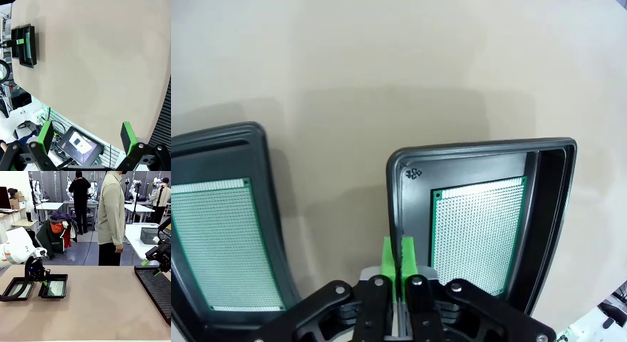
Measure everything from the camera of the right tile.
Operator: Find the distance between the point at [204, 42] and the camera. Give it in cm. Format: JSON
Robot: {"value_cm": 12.4}
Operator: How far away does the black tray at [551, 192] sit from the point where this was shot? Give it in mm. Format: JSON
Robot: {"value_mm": 153}
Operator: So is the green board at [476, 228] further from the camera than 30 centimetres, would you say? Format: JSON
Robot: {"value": false}
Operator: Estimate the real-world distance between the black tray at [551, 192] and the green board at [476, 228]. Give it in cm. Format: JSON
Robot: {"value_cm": 5.9}
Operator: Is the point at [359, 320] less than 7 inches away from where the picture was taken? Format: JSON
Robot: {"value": true}
